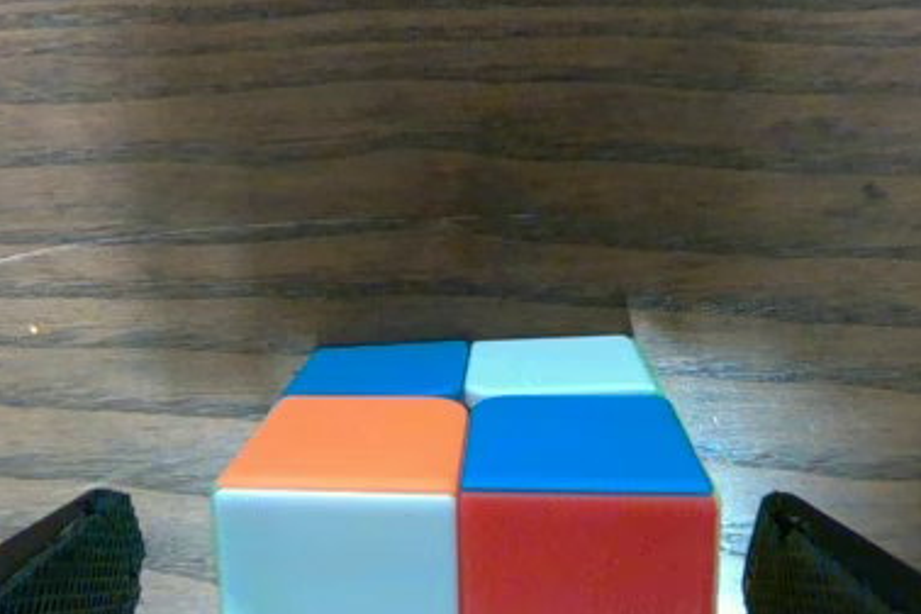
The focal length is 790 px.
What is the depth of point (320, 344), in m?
0.126
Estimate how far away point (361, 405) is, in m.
0.097
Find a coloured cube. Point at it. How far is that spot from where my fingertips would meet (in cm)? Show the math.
Where the fingertips would meet: pixel (421, 535), depth: about 9.5 cm
Coloured cube: pixel (335, 498), depth: about 7.7 cm
Ahead = object depth - fingertip depth = 7.7 - 9.5 = -1.8 cm
Right of the fingertips: about -0.8 cm
Down from the fingertips: about -1.0 cm
Total distance = sqrt(ahead^2 + right^2 + down^2) = sqrt((-1.8)^2 + (-0.8)^2 + (-1.0)^2) = 2.2 cm
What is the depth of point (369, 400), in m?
0.099
